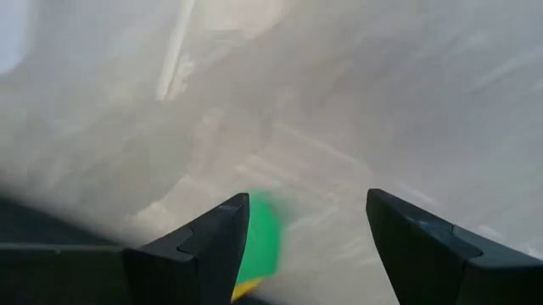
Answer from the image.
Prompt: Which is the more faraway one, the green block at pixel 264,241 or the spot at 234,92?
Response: The green block at pixel 264,241.

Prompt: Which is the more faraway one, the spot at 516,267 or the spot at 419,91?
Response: The spot at 419,91.

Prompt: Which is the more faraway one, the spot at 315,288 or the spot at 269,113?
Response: The spot at 315,288.

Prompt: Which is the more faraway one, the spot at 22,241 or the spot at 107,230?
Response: The spot at 107,230.

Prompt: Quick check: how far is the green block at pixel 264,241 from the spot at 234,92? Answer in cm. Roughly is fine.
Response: Around 9 centimetres.

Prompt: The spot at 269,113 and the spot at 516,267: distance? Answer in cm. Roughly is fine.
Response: Around 9 centimetres.

